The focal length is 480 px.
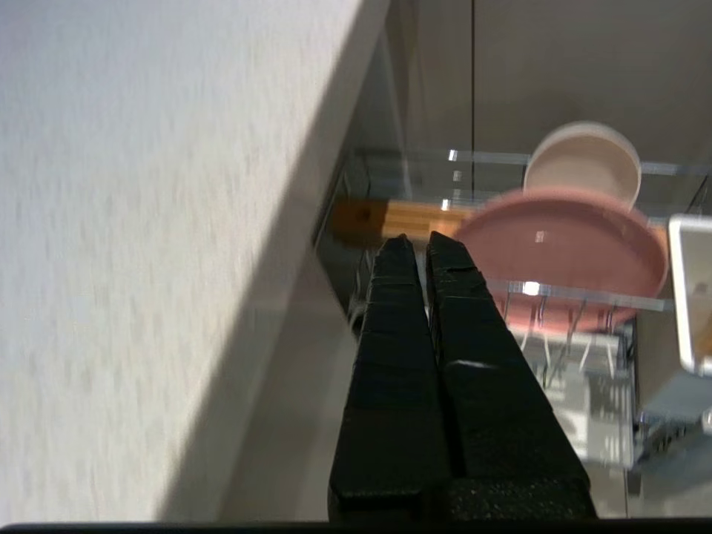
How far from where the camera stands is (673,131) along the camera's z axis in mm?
578

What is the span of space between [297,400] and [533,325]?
30.3 centimetres

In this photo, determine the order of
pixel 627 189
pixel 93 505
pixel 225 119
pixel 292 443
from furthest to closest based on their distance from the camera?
pixel 627 189 > pixel 292 443 > pixel 225 119 > pixel 93 505

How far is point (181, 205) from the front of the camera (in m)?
0.19

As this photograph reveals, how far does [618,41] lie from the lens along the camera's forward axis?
50.4 centimetres

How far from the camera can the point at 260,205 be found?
182mm

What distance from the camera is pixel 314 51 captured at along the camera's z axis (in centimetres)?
22.6

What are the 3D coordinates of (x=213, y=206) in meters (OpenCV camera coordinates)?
(-0.055, -0.023, 0.187)

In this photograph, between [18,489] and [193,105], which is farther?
[193,105]

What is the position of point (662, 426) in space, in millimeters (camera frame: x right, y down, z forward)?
(394, 206, 598)

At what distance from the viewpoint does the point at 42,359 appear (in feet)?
0.58

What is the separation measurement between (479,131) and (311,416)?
1.560ft

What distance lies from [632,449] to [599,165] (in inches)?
18.57

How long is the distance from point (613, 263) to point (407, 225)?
8.23 inches

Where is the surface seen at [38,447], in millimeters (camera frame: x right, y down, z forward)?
(-103, 59, 159)

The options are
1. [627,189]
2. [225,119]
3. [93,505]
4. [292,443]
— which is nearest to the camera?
[93,505]

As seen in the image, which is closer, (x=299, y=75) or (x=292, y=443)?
(x=299, y=75)

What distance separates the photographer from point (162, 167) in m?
0.20

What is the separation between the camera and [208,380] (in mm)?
156

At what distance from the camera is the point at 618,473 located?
0.78 metres

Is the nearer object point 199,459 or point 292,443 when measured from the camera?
point 199,459

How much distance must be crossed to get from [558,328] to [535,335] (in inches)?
1.03

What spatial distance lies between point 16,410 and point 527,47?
56.6 cm
